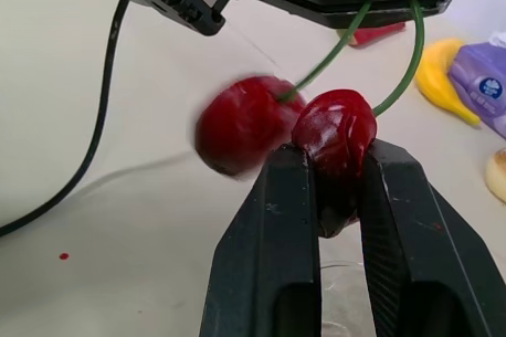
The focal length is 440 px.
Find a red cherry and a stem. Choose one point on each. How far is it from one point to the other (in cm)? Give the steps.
Red cherry: at (243, 124), depth ≈ 9.9 cm
Stem: at (418, 21), depth ≈ 10.0 cm
Offset in the image plane ≈ 4.7 cm
Depth offset = 10.0 - 9.9 = 0.1 cm
Distance = √(offset in the image plane² + depth offset²) = √(4.7² + 0.1²) = 4.7 cm
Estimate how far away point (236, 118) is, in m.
0.099
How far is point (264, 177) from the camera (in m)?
0.079
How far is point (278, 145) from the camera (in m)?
0.100
